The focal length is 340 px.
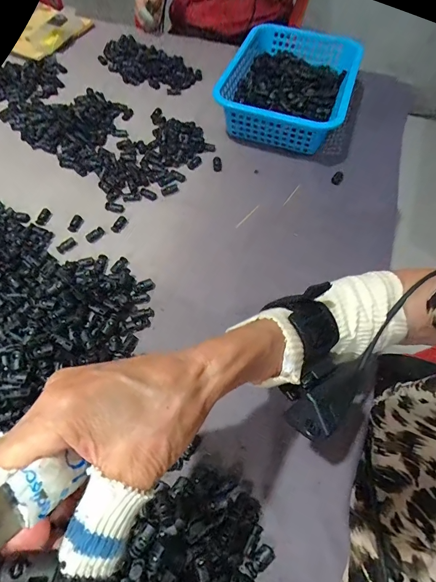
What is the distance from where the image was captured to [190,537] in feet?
0.995

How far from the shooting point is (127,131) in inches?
24.27

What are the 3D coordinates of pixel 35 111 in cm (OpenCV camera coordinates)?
(-34.5, -33.8, 63.4)

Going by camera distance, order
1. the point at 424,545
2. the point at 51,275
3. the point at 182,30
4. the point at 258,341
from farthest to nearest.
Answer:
the point at 182,30, the point at 51,275, the point at 424,545, the point at 258,341

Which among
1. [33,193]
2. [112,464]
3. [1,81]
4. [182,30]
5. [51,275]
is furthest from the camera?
[182,30]

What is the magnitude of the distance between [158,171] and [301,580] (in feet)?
1.836

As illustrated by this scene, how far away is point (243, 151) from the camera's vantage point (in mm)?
601

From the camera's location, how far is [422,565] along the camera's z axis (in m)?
0.261

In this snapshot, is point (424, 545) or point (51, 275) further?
point (51, 275)

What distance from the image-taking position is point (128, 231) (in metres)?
0.506

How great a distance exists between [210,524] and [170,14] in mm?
1258

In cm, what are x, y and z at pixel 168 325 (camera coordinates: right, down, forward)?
(-6.4, 4.5, 43.6)

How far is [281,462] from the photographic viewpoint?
0.357m

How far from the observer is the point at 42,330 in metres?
0.383

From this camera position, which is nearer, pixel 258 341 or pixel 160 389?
pixel 160 389

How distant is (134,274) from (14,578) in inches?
14.54

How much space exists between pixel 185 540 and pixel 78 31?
38.73 inches

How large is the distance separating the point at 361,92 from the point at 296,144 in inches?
12.31

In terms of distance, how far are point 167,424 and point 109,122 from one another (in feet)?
2.039

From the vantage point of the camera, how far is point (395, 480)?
12.41 inches

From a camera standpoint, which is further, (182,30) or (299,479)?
(182,30)

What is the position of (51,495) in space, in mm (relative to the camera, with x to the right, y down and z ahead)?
(-69, 85, 139)

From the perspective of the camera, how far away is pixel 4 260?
0.450m
